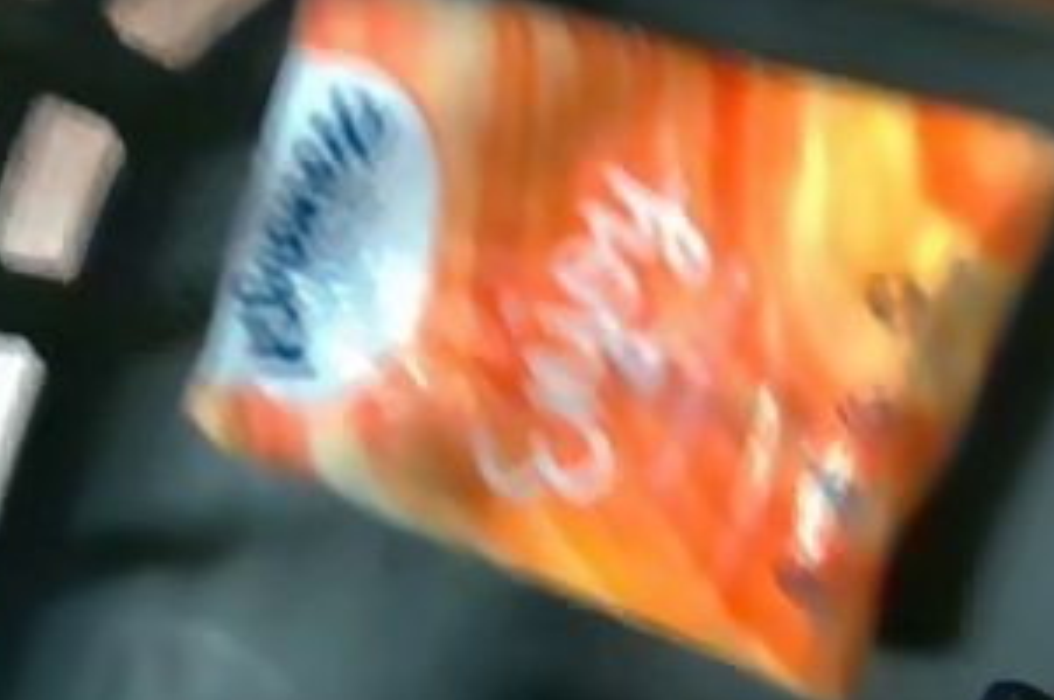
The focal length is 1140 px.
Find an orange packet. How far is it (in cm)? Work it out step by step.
Location: (628, 260)
Edge pixels: (265, 138), (956, 427)
Span in the image = sqrt((956 - 265)**2 + (427 - 138)**2) = 749 px
Real span ~ 7.1 cm
Depth = focal length * real span / span in the image = 1140 * 7.1 / 749 = 10.8 cm
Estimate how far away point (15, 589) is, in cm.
14.9
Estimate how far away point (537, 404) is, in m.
0.108
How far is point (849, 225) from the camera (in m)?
0.098
